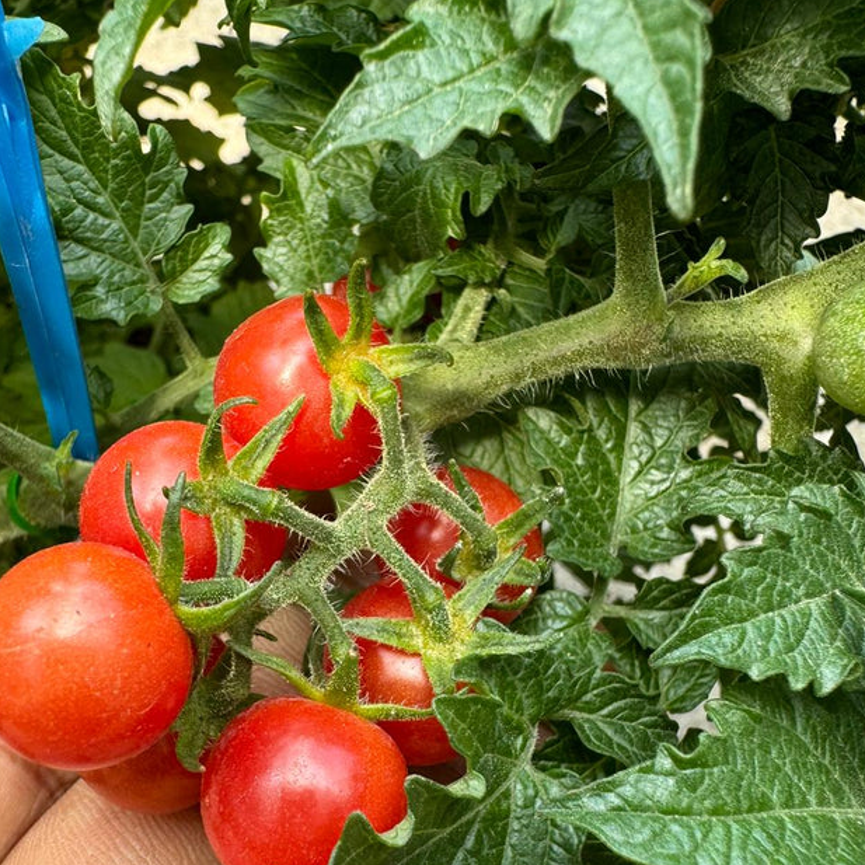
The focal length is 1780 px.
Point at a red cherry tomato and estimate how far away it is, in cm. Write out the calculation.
Location: (79, 656)
Endpoints: (39, 553), (117, 763)
Apparent span = sqrt((117 - 39)**2 + (763 - 553)**2) = 224 px
Real span ~ 2.1 cm
Distance from the camera = focal length * real span / apparent span = 1780 * 2.1 / 224 = 16.7 cm
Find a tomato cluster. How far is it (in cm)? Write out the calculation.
Location: (143, 666)
Endpoints: (143, 808), (346, 304)
Apparent span = sqrt((346 - 143)**2 + (808 - 304)**2) = 543 px
Real span ~ 5.3 cm
Distance from the camera = focal length * real span / apparent span = 1780 * 5.3 / 543 = 17.4 cm
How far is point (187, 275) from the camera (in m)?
0.210
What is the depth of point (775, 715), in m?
0.177
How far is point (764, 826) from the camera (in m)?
0.168
